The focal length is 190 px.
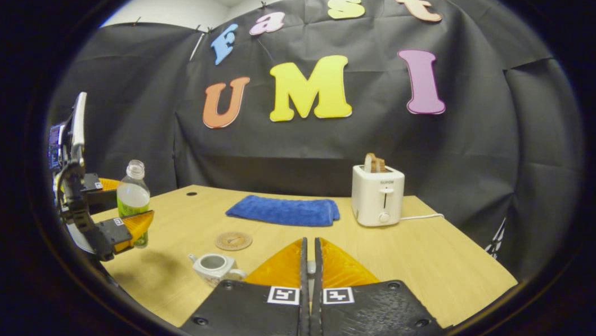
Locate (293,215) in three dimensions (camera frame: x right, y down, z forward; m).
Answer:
(-0.014, 0.164, 0.553)

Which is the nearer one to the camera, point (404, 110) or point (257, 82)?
point (404, 110)

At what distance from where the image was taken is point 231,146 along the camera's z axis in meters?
0.853

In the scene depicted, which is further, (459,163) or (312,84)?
(312,84)

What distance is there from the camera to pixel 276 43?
2.344 ft

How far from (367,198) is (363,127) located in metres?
0.316

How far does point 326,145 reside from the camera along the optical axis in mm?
690

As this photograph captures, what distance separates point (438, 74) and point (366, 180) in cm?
53.4

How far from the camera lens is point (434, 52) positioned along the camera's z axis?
418 millimetres

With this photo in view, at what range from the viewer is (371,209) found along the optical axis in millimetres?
436

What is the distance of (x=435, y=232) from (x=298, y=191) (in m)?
0.566

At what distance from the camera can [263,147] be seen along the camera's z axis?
0.793 meters

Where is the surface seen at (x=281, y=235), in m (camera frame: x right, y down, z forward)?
(-0.044, 0.194, 0.443)

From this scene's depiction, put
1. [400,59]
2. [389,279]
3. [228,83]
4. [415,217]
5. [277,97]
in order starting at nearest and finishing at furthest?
[389,279] < [415,217] < [400,59] < [277,97] < [228,83]

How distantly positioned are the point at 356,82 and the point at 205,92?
82.9cm

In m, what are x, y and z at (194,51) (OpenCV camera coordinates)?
(-0.765, -0.951, 0.925)

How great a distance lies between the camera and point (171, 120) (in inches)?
37.07

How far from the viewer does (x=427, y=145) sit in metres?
0.539

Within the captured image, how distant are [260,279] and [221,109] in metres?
0.963

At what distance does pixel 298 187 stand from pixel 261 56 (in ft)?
2.450

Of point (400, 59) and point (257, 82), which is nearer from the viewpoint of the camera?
point (400, 59)

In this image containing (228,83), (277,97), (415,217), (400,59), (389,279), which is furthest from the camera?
(228,83)

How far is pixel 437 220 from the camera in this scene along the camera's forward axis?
1.351 feet
